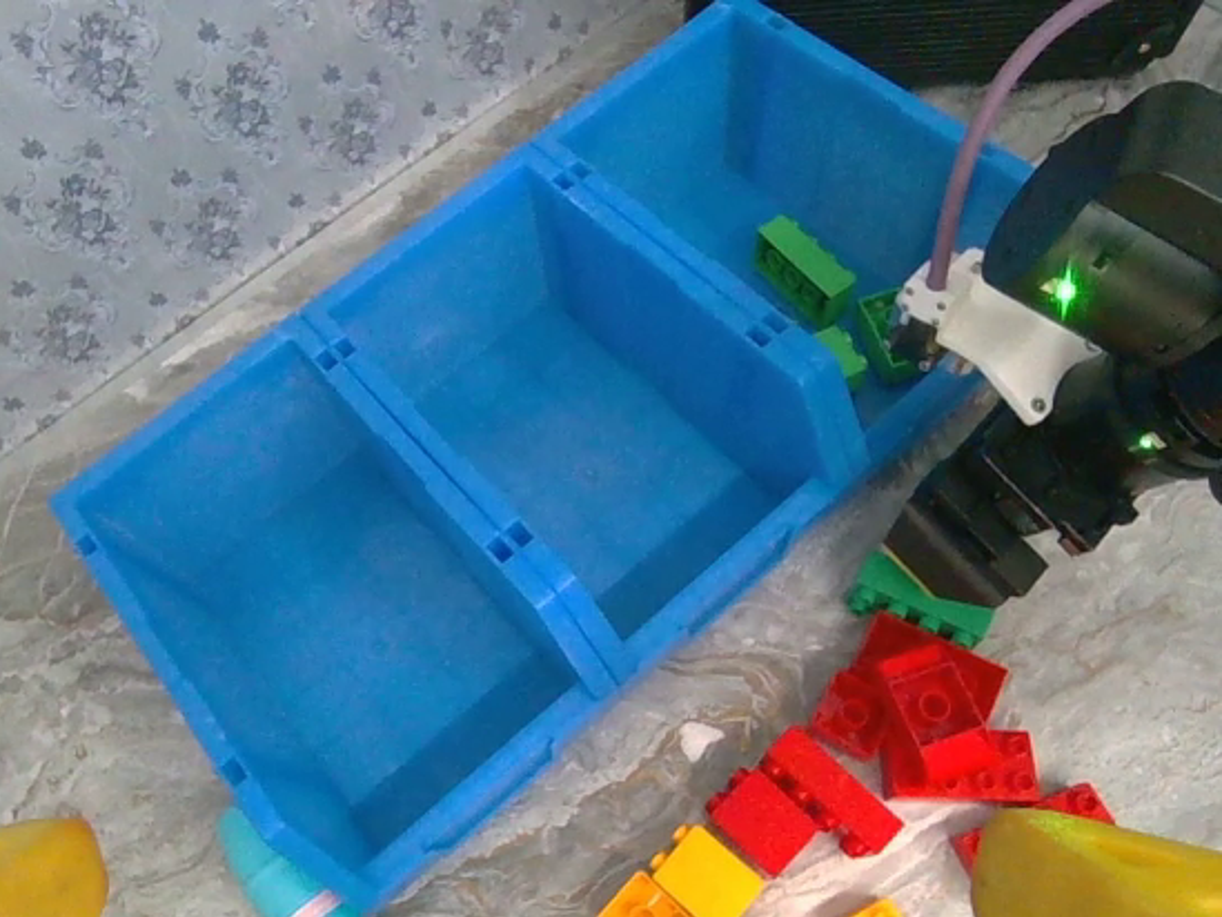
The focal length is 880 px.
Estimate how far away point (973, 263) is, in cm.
35.4
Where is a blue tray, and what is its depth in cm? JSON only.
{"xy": [452, 506], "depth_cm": 38.5}
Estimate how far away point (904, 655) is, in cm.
39.6
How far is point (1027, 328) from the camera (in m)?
0.337
